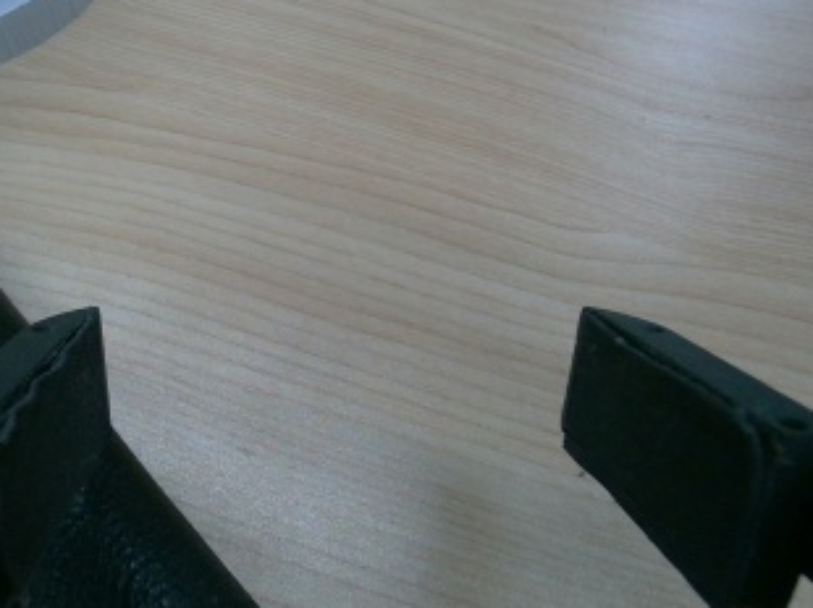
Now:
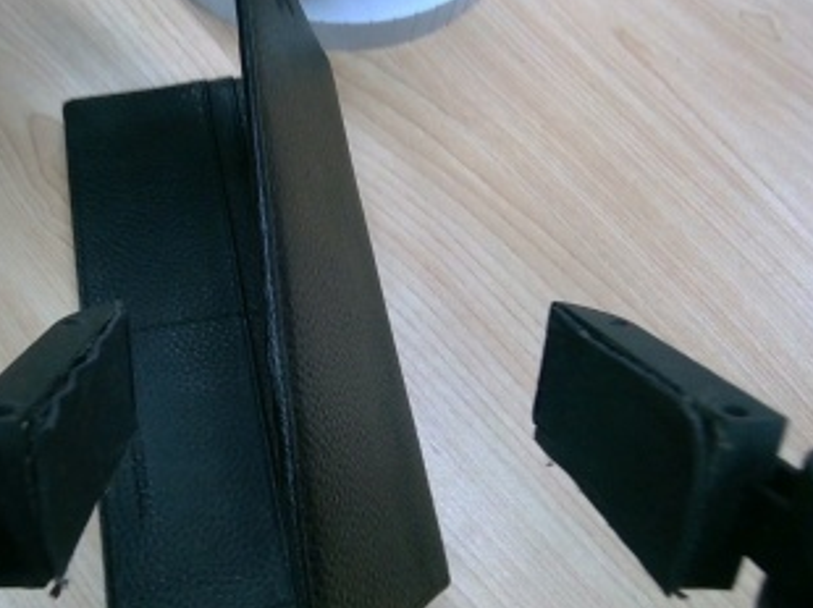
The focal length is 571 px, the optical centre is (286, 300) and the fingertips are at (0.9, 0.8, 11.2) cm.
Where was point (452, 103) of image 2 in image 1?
[108, 79]
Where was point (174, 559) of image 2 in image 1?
out of view
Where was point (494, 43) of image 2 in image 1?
[133, 15]
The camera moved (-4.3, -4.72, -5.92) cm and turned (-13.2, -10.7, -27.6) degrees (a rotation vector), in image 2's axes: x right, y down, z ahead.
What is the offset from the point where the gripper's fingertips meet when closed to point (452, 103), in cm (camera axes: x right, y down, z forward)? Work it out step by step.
In image 1: (108, 79)
Lens distortion: small
Corrected for the turn = (108, 79) rotated by (13.2, 10.7, 27.6) degrees = (368, -119)
Shift in y = -119 - 103 = -222 px
Pixels from centre = -119 - 300 = -419 px
Depth = (focal length * move down - pixels from centre * move ahead) / shift = (571 * (-4.72) - (-419) * (-5.92)) / (-222) = (-2695.12 - 2480.48) / (-222) = -5175.6 / (-222) = 23.3 cm
Right of the camera = (x - centre x) * depth / focal length = (452 - 286) * 23.3 / 571 = 6.8 cm
Down from the camera = (y - centre y) * depth / focal length = (103 - 300) * 23.3 / 571 = -8.0 cm
From the fingertips = (right, down, depth) - fingertips = (6.8, -8.0, 23.3) - (0.9, 0.8, 11.2) = (5.9, -8.8, 12.1) cm
Between the fingers? no
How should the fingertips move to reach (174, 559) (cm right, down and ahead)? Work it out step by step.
In image 1: out of view, so can't triangulate
Depth by eye ≈ 16.8 cm
Right of the camera = (x - centre x) * depth / focal length = (174 - 286) * 16.8 / 571 = -3.3 cm
Down from the camera = (y - centre y) * depth / focal length = (559 - 300) * 16.8 / 571 = 7.6 cm
From the fingertips = (right, down, depth) - fingertips = (-3.3, 7.6, 16.8) - (0.9, 0.8, 11.2) = (-4.2, 6.8, 5.6) cm
Between the fingers? no
